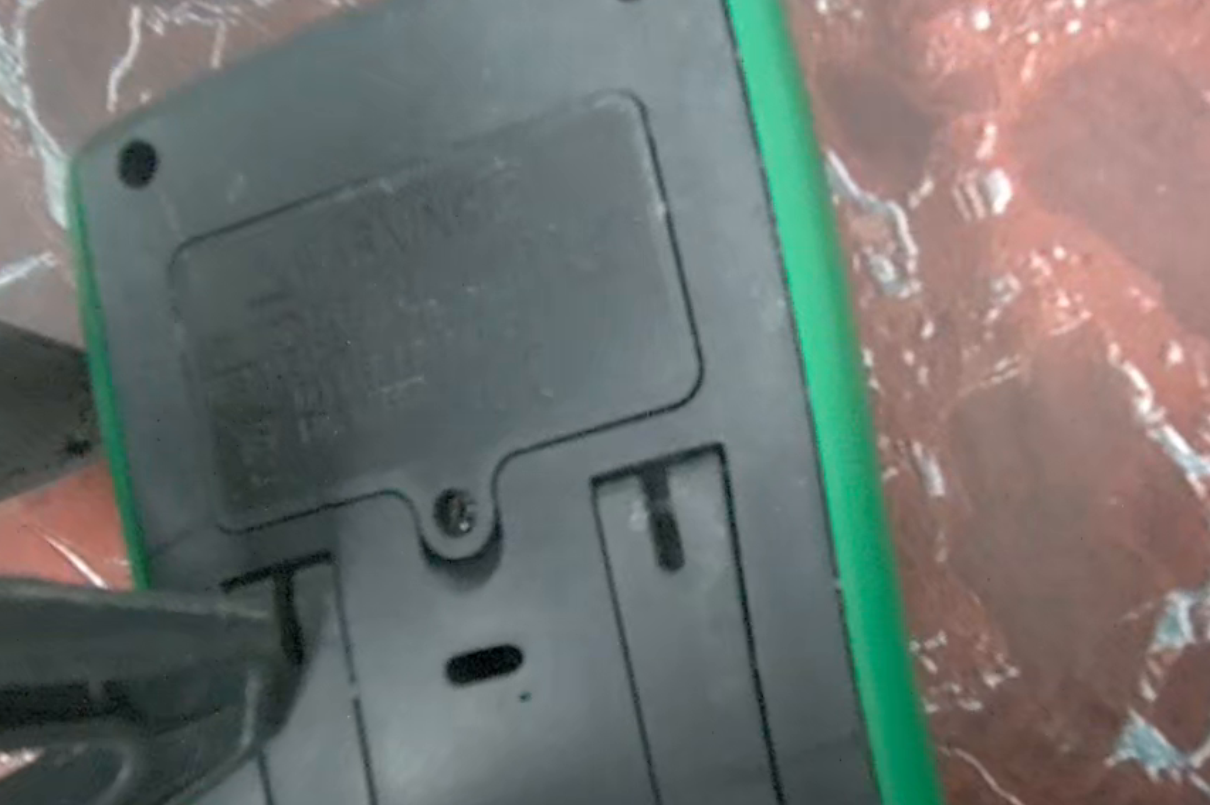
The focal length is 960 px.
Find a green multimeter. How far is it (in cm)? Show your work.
Position in the image: (542, 498)
Opposite edges: (276, 733), (892, 604)
Apparent size = √((892 − 276)² + (733 − 604)²) = 629 px
True size ≈ 6.5 cm
Depth = focal length × true size ÷ apparent size = 960 × 6.5 ÷ 629 = 9.9 cm
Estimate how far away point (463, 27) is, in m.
0.102
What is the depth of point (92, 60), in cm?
14.2
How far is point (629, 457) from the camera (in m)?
0.094
